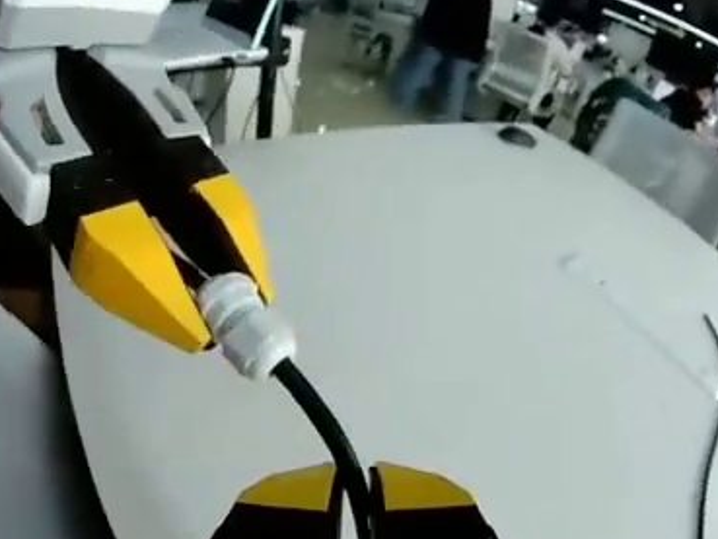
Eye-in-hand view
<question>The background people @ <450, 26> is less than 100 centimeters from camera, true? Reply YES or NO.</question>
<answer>NO</answer>
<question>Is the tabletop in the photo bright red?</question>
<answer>No, the tabletop is a pale whitish grey.</answer>
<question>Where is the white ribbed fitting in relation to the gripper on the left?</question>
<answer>The white ribbed fitting is at the tips of the left gripper's yellow and black jaws.</answer>
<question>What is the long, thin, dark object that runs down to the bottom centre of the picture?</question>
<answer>It is a black cable.</answer>
